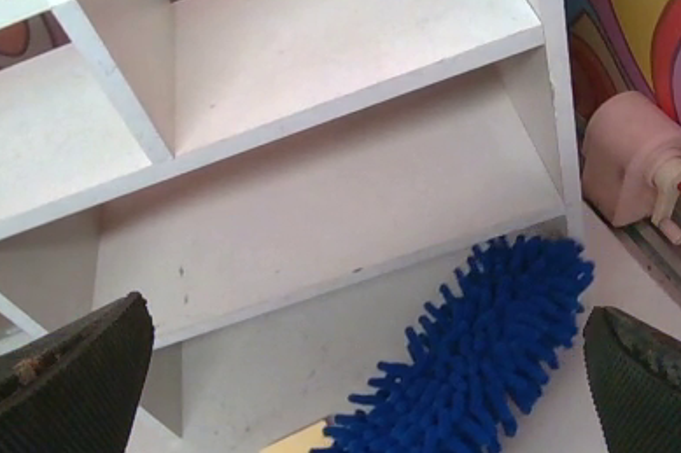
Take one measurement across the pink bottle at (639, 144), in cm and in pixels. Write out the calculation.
True size ≈ 9.5 cm
Edges: (628, 224), (647, 98)
Size in pixels = √((647 − 628)² + (224 − 98)²) = 127 px
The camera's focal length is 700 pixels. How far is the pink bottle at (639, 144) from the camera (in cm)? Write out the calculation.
Depth = focal length × true size / size in pixels = 700 × 9.5 / 127 = 52.4 cm
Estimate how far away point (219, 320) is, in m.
0.428
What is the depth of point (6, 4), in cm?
39.7
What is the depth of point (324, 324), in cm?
55.3
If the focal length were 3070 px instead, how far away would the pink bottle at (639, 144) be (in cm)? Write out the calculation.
Depth = focal length × true size / size in pixels = 3070 × 9.5 / 127 = 229.6 cm
